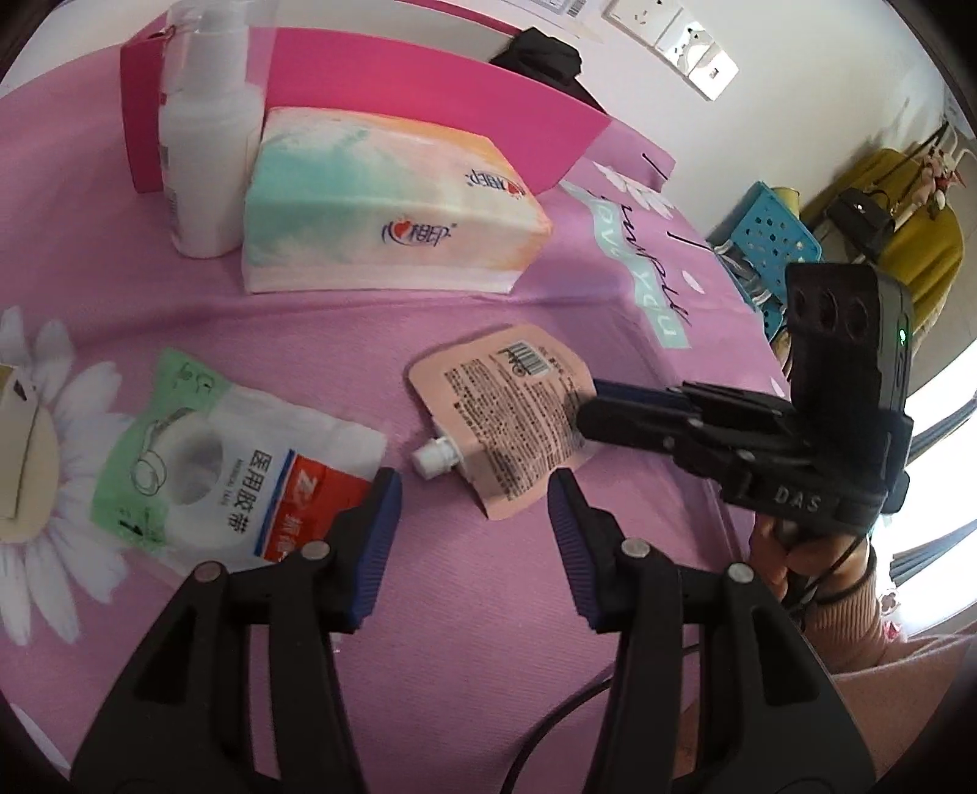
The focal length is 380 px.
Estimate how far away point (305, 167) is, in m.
0.104
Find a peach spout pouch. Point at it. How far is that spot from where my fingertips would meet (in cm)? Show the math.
Where the fingertips would meet: at (473, 485), depth ≈ 13.1 cm
Peach spout pouch: at (504, 395), depth ≈ 15.1 cm
Ahead = object depth − fingertip depth = 15.1 − 13.1 = 2.0 cm
Right of the fingertips ≈ 1.2 cm
Down from the fingertips ≈ -3.1 cm
Straight-line distance = √(ahead² + right² + down²) = √(2.0² + 1.2² + (-3.1)²) = 3.9 cm
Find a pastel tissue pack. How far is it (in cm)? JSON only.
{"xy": [354, 200], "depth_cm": 11.2}
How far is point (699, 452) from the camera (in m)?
0.135
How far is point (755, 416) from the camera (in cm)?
14.9
